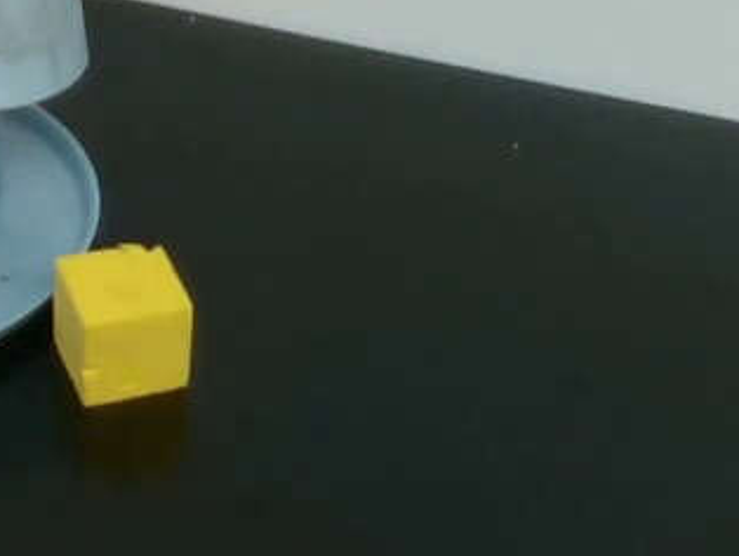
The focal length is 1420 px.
The spot at pixel (x=606, y=260) lies at a distance from the stand @ (x=12, y=269) of about 0.224m.
In camera coordinates, the spot at pixel (x=620, y=338) has a depth of 0.526m.
The camera sees the stand @ (x=12, y=269) at a depth of 0.497m.
Measured from the camera, the spot at pixel (x=264, y=455) is 0.457m away.
Measured from the camera, the spot at pixel (x=606, y=260) is 0.559m away.
The estimated depth of the spot at pixel (x=205, y=305) from the camera is 0.506m.
Judging by eye, the spot at pixel (x=467, y=321) is 0.520m from the camera.
